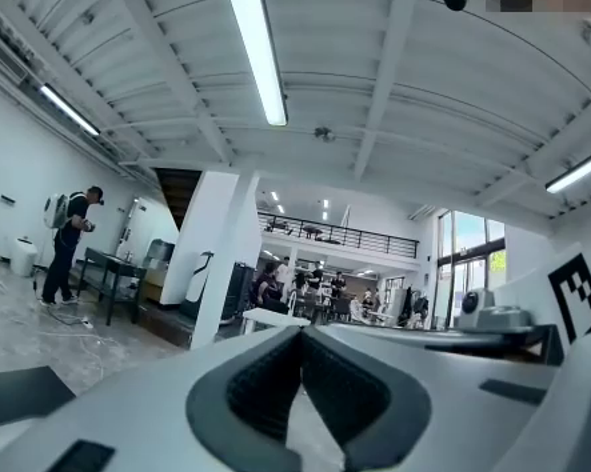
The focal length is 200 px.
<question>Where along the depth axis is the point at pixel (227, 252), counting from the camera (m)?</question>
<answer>2.50 metres</answer>
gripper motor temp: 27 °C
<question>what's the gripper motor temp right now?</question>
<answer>The gripper motor is at 27 °C.</answer>
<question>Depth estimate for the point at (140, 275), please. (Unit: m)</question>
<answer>2.41 metres</answer>
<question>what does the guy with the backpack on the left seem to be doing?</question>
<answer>Standing, looking at something in his hands</answer>
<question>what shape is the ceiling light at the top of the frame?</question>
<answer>Long, narrow strip</answer>
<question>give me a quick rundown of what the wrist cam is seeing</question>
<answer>It's a wide-angle view of a large, bright indoor space with a white beamed ceiling, strip lights and a railed upper level at the back. A person wearing a cap and a backpack stands on the left by a dark table, and a group of people is further back. The gripper fills the bottom of the frame.</answer>
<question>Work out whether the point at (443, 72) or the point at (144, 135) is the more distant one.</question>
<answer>the point at (144, 135)</answer>
